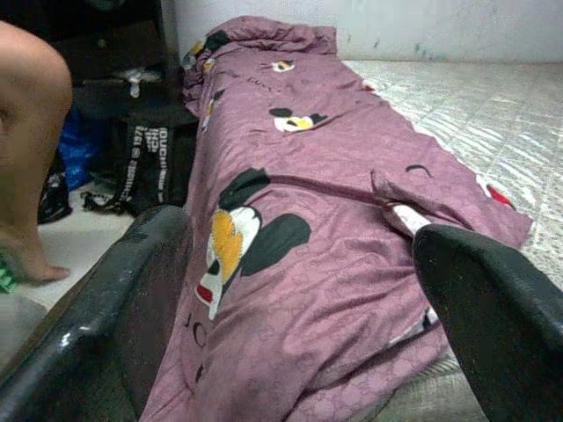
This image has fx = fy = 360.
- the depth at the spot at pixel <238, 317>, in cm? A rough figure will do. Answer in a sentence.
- The spot at pixel <238, 317> appears at a camera distance of 36 cm.
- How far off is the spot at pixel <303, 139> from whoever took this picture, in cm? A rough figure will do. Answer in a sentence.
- Relative to the camera, the spot at pixel <303, 139> sits at a depth of 69 cm.
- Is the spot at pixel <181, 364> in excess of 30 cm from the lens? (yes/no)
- yes
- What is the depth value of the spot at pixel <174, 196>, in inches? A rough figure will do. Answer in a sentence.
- The spot at pixel <174, 196> has a depth from the camera of 44 in.
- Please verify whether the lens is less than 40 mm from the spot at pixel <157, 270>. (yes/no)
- no
